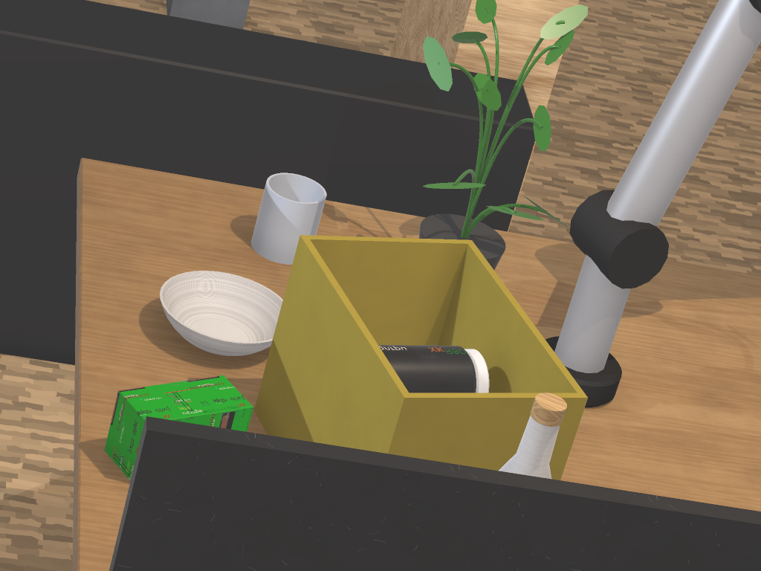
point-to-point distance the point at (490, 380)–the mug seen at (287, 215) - 1.5 ft
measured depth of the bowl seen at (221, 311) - 9.9 ft
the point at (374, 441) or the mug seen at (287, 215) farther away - the mug seen at (287, 215)
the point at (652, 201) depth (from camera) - 9.6 ft
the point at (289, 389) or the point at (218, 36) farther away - the point at (218, 36)
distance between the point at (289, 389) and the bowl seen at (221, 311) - 0.9 ft
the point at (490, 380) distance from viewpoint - 9.1 ft
